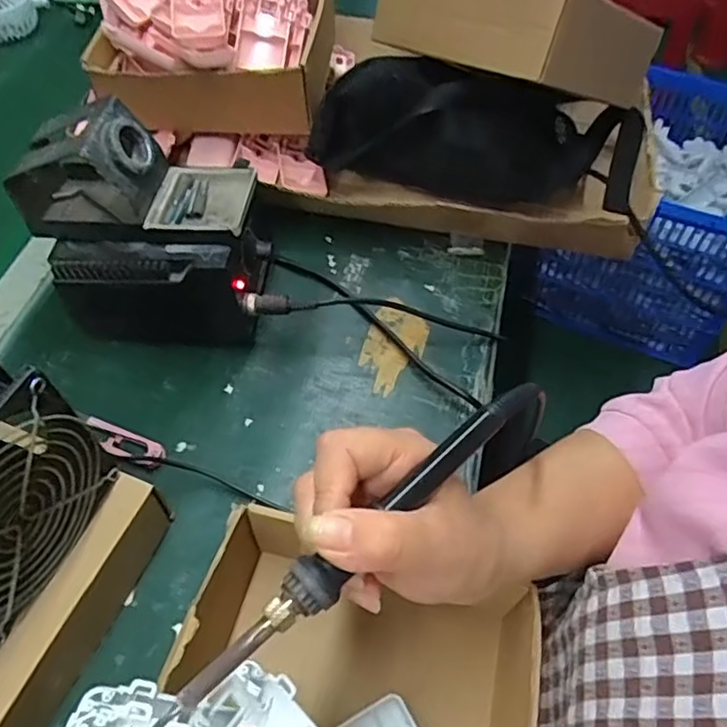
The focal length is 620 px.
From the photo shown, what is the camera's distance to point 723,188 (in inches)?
50.70

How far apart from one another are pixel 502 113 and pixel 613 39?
0.338 feet

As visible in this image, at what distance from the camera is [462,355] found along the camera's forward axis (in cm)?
51.5

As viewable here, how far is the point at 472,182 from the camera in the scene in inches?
23.79

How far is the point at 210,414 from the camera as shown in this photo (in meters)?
0.48

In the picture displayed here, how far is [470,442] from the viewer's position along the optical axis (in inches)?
10.74

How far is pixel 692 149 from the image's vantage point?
1.39 metres

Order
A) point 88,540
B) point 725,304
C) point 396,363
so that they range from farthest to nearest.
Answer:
point 725,304 → point 396,363 → point 88,540

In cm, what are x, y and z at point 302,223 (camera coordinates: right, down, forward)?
(-5.9, -13.6, 60.6)

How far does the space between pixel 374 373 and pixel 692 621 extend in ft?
0.99

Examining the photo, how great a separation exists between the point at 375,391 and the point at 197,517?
0.17 meters

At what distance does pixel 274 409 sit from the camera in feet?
1.57

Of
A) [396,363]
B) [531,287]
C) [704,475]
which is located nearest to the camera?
[704,475]

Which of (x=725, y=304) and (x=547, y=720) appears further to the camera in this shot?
(x=725, y=304)

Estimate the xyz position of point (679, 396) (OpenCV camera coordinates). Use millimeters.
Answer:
(191, 20, 374)

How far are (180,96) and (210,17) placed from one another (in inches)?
2.86

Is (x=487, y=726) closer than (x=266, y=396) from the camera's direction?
Yes

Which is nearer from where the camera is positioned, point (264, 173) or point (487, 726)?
point (487, 726)

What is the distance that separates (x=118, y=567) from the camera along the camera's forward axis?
1.284 feet

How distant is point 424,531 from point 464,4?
45.6 cm

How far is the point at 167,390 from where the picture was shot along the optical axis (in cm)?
49.0

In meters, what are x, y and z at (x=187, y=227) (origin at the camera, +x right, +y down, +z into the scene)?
(-0.128, -0.098, 0.450)

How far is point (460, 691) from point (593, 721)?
4.23 inches
